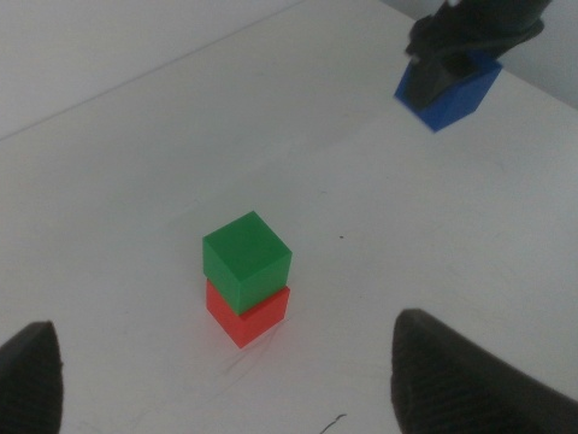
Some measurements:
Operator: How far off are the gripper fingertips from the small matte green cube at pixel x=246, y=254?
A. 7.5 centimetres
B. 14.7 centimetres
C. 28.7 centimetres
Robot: C
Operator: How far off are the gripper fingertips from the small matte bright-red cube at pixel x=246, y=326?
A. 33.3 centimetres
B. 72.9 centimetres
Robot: A
